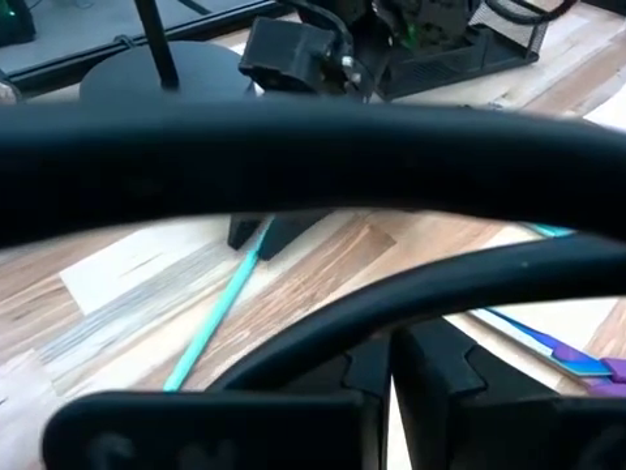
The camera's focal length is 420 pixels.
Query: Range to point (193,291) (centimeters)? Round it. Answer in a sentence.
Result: The estimated depth of point (193,291) from the camera is 28 cm.
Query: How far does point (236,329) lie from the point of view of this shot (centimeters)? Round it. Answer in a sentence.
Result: The distance from the camera to point (236,329) comes out to 26 cm.
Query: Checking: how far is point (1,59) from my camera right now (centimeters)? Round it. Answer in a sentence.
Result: Point (1,59) is at a depth of 44 cm.
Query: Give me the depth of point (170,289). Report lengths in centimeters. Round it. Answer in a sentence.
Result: From the lens, point (170,289) is about 28 cm away.
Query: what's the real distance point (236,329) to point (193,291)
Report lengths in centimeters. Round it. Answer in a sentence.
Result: The distance from point (236,329) to point (193,291) is 4 cm.
